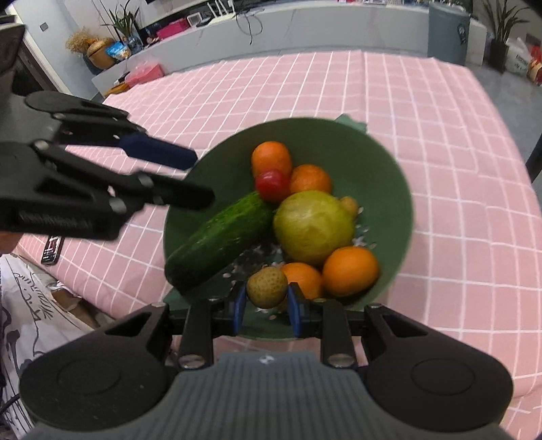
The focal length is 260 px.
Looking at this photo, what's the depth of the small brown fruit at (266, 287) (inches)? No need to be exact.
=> around 6 in
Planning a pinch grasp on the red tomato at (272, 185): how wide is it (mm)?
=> around 29 mm
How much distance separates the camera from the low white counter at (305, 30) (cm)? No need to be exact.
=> around 125 cm
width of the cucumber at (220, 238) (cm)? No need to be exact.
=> around 4 cm
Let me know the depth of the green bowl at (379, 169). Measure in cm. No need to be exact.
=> around 20 cm
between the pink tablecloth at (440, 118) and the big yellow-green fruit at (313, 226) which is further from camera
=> the pink tablecloth
